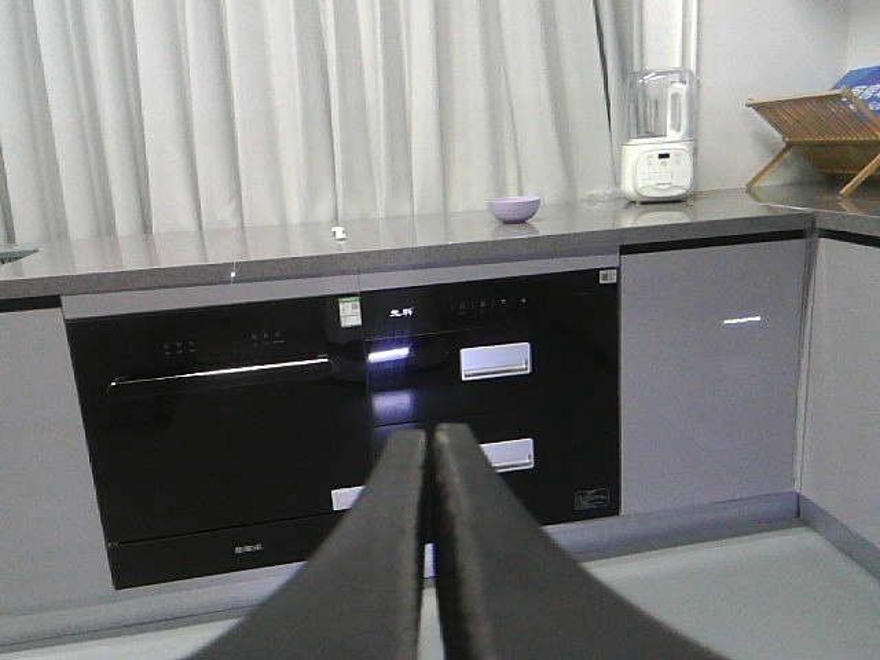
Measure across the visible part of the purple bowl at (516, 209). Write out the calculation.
Real span ≈ 11.8 cm
Edge pixels: (490, 209), (538, 209)
Apparent span = 538 − 490 = 48 px
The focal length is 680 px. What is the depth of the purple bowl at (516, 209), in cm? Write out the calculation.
Depth = focal length × real span / apparent span = 680 × 11.8 / 48 = 167.2 cm
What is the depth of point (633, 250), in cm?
152.0
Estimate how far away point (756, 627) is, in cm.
141.6
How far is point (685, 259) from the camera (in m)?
1.54
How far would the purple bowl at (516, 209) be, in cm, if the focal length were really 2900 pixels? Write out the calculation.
Depth = focal length × real span / apparent span = 2900 × 11.8 / 48 = 712.9 cm
